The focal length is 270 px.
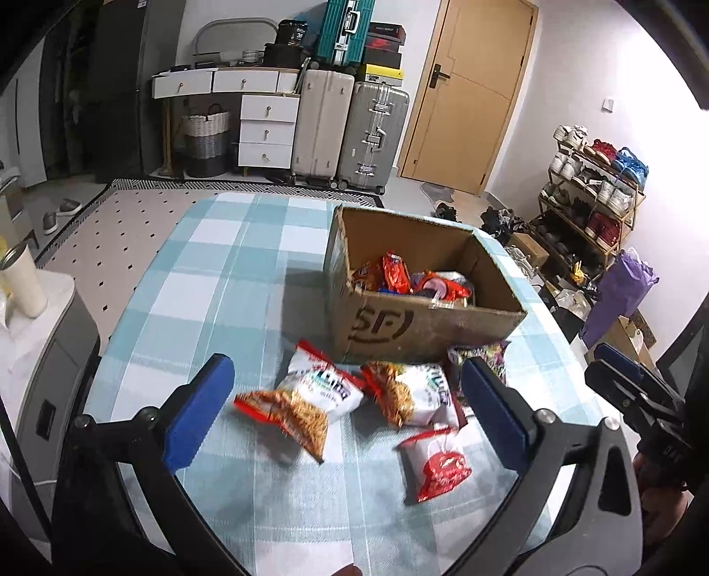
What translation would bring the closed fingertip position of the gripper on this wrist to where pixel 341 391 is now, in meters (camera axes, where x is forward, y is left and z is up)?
(0.084, 0.004, -0.059)

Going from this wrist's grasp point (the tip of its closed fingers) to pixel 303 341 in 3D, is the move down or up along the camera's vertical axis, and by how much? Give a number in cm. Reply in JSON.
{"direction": "down", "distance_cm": 2.6}

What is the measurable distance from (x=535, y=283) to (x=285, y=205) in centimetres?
146.8

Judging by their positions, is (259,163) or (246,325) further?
(259,163)

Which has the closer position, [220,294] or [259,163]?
[220,294]

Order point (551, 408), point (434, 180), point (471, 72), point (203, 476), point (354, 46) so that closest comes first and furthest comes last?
point (203, 476) < point (551, 408) < point (354, 46) < point (471, 72) < point (434, 180)

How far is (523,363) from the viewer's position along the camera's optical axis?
0.32 metres

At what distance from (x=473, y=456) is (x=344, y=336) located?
7.33 inches

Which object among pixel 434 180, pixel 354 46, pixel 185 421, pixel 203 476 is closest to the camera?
pixel 185 421

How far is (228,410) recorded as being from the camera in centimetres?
21.3

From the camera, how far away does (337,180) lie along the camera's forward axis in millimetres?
1711

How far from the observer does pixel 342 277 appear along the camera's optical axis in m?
0.24

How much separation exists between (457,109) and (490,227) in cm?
111.7

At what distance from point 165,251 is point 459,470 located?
0.46 meters

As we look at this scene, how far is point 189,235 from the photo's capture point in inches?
15.34

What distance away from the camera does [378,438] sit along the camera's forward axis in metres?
0.22

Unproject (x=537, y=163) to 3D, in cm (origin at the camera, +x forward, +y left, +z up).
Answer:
(171.7, -159.2, 97.0)

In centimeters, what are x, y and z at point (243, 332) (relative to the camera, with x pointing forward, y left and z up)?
(28.3, 11.3, -5.9)

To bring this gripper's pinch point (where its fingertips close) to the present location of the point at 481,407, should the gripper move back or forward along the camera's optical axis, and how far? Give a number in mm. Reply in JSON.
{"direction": "back", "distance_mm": 45}

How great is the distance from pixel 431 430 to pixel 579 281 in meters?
1.23

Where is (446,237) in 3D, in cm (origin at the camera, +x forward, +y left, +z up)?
(35.6, -13.7, 5.7)

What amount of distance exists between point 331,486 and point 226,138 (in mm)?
1878

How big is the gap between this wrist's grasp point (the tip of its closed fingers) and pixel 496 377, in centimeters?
7.1

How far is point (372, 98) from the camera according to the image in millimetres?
1339

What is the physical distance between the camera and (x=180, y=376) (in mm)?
222

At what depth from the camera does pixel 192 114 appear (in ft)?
4.48

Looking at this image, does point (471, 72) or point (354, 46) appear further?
point (471, 72)
